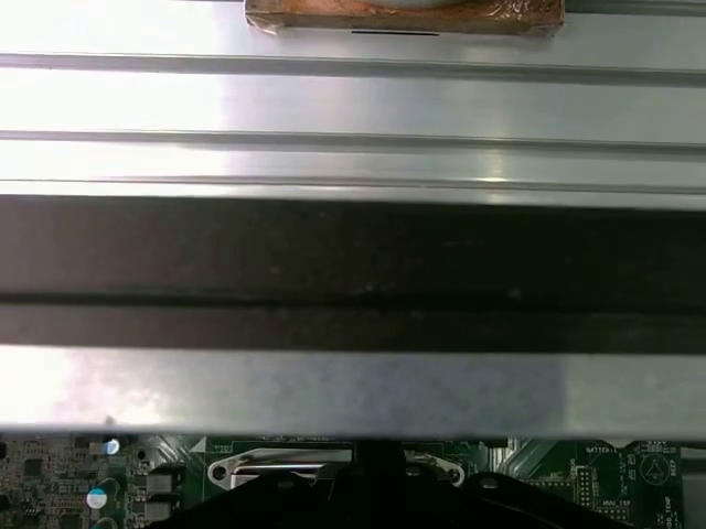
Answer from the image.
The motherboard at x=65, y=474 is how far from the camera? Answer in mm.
about 174 mm

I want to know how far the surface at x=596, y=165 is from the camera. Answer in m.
about 0.219 m

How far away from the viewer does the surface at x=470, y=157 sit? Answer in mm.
about 218 mm

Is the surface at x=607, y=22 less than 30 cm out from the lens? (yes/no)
yes

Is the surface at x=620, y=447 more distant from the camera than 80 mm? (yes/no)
yes

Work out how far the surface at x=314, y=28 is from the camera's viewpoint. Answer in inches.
about 8.6 in

